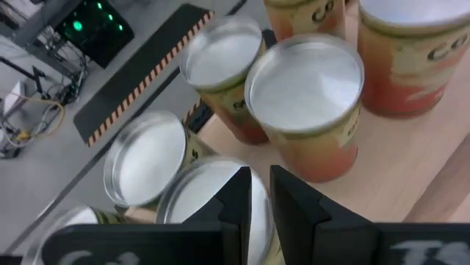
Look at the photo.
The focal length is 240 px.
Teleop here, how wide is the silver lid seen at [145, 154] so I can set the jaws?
6.9 cm
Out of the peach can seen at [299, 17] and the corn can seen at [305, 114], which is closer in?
the corn can
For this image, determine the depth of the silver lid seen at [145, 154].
16.3 cm
